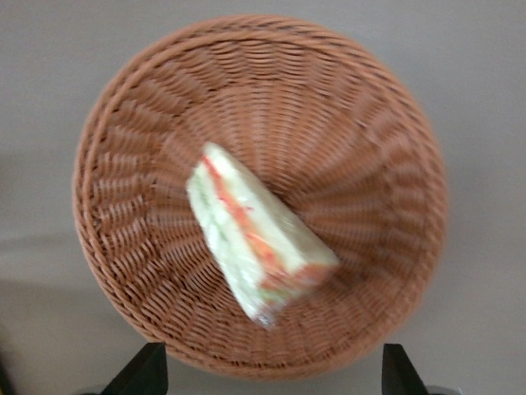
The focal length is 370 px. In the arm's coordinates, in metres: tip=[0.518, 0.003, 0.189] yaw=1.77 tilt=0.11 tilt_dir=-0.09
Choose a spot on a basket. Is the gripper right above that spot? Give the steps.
Basket: at (280, 90)
Where the gripper would land: (287, 289)
Offset right in the image ≈ -0.010 m
Offset up in the image ≈ 0.126 m
Image right, in the arm's axes = (cos(yaw), sin(yaw)) = (cos(1.77), sin(1.77)) = (-0.198, 0.980)
Image up, in the arm's axes = (-sin(yaw), cos(yaw)) = (-0.980, -0.198)
Move = offset right * image right + offset up * image up = -0.010 * (-0.198, 0.980) + 0.126 * (-0.980, -0.198) = (-0.121, -0.035) m
Target = tip + move = (0.518, 0.003) + (-0.121, -0.035) = (0.397, -0.032) m
Distance to move = sqrt((-0.121)^2 + (-0.035)^2) = 0.126 m
Lined up (within 0.02 m)? 0.126 >= 0.02, so no
